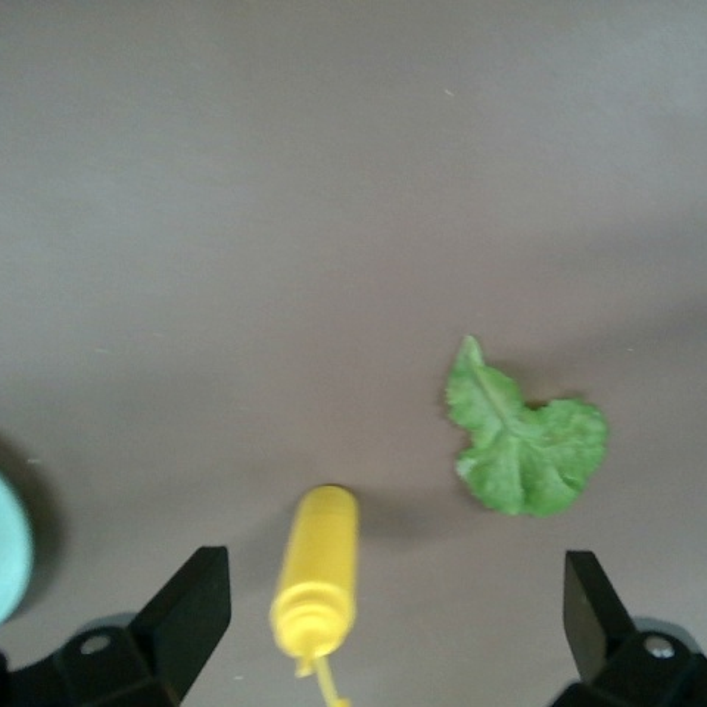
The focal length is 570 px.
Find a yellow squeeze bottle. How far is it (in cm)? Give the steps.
Pixel: (312, 604)
Endpoints: (277, 592), (353, 597)
Size in the image = √((353 − 277)² + (597 − 592)²) = 76 px
Physical size ≈ 4.7 cm
Distance from the camera = focal length × physical size ÷ size in the image = 570 × 4.7 ÷ 76 = 35.2 cm
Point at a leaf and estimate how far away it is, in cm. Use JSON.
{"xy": [529, 463], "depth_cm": 47.2}
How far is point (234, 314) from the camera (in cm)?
42.5
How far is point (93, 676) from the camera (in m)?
0.097
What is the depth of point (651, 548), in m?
0.521
